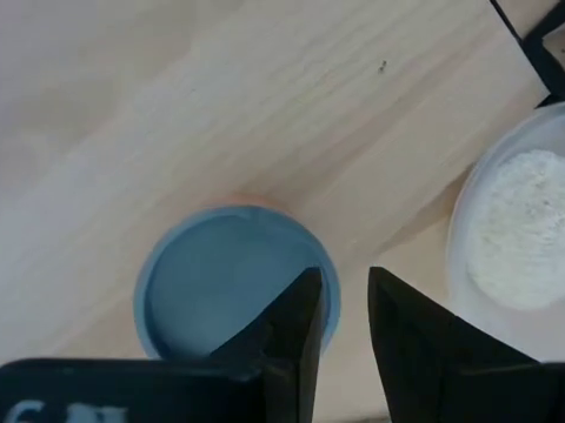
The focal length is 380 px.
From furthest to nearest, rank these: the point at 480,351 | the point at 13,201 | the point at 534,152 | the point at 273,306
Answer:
the point at 534,152
the point at 13,201
the point at 273,306
the point at 480,351

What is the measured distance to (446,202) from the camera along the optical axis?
231 millimetres

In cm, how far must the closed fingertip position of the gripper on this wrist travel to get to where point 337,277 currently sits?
7.6

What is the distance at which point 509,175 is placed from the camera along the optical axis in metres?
0.220

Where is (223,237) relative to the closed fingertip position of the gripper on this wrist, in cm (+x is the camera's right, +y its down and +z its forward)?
(-4.2, -0.9, 5.4)

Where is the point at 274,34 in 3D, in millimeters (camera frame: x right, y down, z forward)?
(-3, -79, 171)

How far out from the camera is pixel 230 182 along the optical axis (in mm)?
174

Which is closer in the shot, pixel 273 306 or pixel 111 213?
pixel 273 306

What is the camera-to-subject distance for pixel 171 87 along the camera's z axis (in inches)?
6.63

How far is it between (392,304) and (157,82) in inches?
5.48

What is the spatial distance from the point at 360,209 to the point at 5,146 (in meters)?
0.155

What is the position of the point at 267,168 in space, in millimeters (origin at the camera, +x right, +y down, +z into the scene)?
(-6, -20, 175)

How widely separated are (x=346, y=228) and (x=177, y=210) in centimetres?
7.8

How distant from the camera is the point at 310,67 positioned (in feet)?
0.569

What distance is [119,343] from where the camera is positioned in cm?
17.6

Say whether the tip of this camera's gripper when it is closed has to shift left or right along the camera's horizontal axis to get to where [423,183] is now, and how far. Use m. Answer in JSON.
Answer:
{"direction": "right", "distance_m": 0.052}

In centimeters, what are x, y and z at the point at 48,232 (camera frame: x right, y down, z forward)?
(-10.0, 0.9, 16.8)

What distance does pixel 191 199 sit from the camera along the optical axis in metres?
0.173

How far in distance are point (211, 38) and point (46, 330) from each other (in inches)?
5.79

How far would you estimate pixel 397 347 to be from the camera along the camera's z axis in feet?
0.253

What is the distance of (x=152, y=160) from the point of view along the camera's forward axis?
170mm

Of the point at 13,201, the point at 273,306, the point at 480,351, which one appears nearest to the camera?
the point at 480,351

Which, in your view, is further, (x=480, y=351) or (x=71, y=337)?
(x=71, y=337)

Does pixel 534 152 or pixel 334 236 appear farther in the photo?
pixel 534 152

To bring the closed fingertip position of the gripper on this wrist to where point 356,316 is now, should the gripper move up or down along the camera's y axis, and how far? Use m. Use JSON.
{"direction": "down", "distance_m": 0.046}

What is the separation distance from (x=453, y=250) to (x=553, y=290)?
0.106 meters

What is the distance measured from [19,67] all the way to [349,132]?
141 mm
